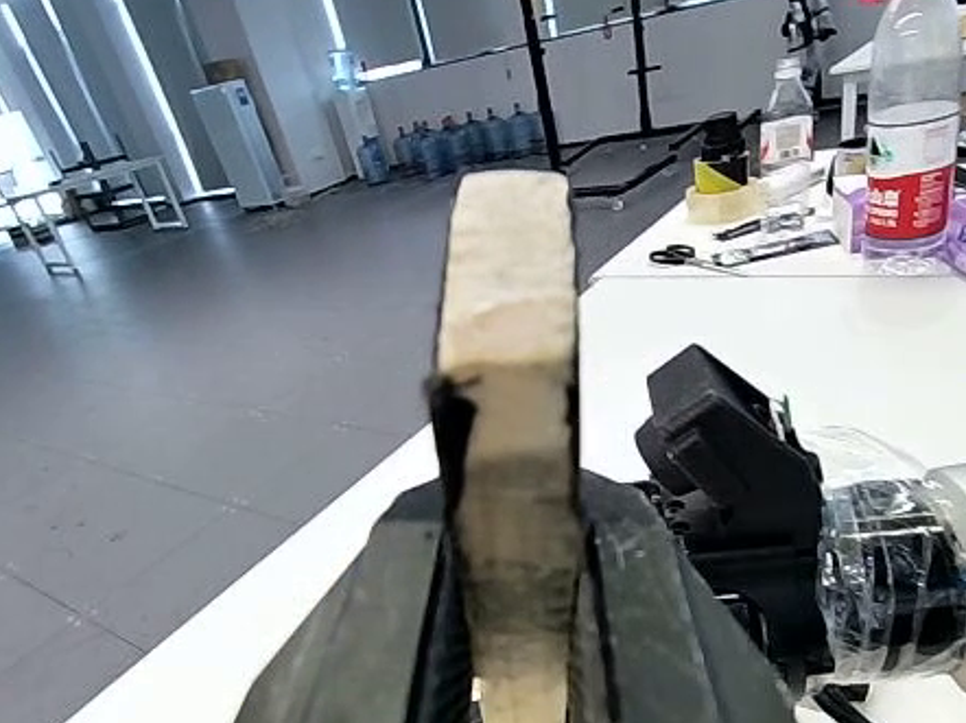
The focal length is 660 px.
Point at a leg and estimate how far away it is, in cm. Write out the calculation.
Location: (505, 398)
Endpoints: (457, 503), (577, 501)
Span in the image = sqrt((577 - 457)^2 + (503 - 501)^2) = 120 px
True span: about 1.2 cm
Depth = focal length * true span / span in the image = 660 * 1.2 / 120 = 6.6 cm
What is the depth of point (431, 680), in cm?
6.0
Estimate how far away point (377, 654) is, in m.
0.061
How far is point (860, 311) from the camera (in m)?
0.741
